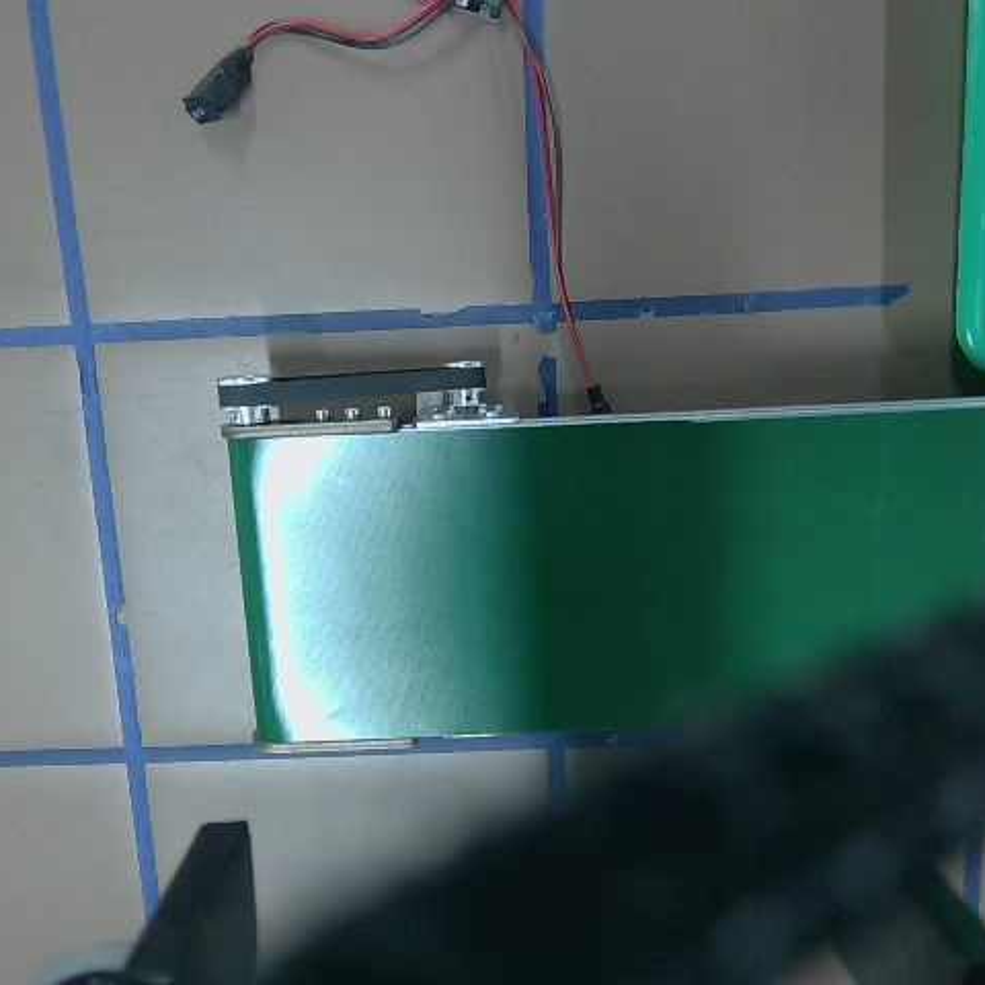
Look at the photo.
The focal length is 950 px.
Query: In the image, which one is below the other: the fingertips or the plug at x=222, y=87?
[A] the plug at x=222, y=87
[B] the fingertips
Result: B
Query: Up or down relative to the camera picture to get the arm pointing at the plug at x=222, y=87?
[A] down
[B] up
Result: B
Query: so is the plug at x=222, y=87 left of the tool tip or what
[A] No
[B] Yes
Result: B
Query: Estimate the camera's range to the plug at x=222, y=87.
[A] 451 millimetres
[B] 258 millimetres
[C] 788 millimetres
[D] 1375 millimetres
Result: A
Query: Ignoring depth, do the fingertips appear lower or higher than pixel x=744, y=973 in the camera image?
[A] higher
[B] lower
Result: A
